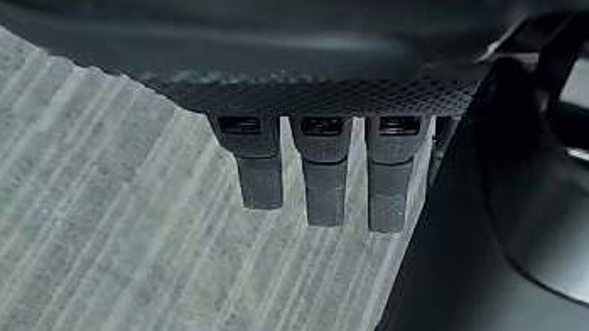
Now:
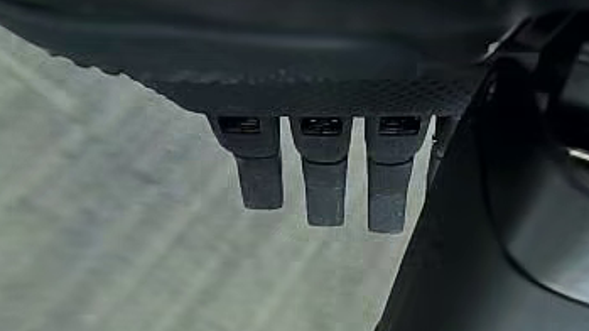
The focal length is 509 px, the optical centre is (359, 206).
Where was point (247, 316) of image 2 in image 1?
[137, 253]
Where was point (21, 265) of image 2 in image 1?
out of view
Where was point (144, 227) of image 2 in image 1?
out of view
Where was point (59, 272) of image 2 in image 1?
out of view
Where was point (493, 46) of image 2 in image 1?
on the gripper
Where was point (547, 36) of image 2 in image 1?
on the gripper
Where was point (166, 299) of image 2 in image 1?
[29, 243]
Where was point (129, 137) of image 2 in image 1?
out of view
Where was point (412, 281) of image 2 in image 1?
on the gripper
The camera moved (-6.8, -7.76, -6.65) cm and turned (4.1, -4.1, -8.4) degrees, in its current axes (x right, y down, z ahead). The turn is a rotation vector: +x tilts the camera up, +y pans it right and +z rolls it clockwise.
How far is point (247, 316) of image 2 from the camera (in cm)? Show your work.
In image 1: (137, 253)
Lens distortion: small
Without the rotation = (137, 253) rotated by (-4.1, 4.1, 8.4) degrees = (171, 258)
Parallax in x = 171 - 247 = -76 px
Pixels from centre = 171 - 359 = -188 px
Depth = (focal length * move right - pixels from centre * move ahead) / parallax = (509 * (-6.8) - (-188) * (-6.65)) / (-76) = (-3461.2 - 1250.2) / (-76) = -4711.4 / (-76) = 62.0 cm
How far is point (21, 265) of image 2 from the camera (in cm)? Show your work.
In image 1: out of view, so can't triangulate
Depth ≈ 50.7 cm
